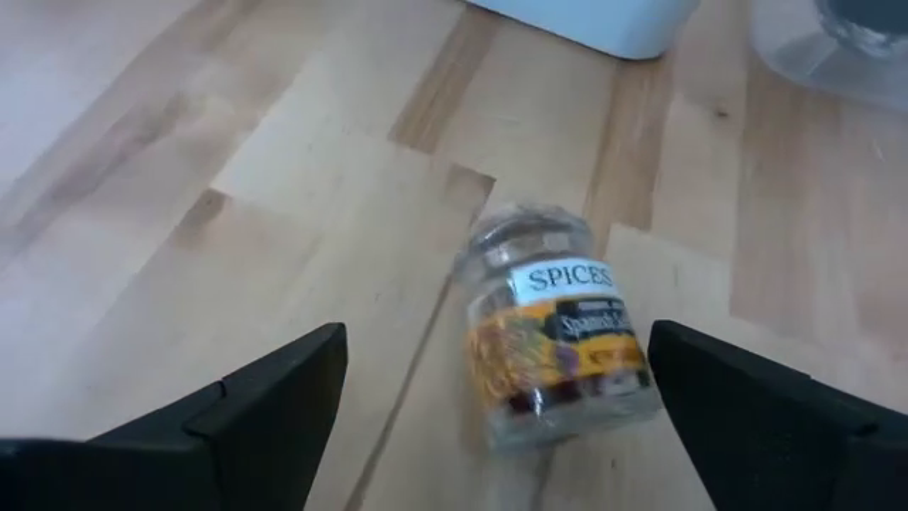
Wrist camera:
State the distance between the gripper fingertips and the small spice jar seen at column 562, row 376.
1. 0.04 meters
2. 0.02 meters
Answer:
2
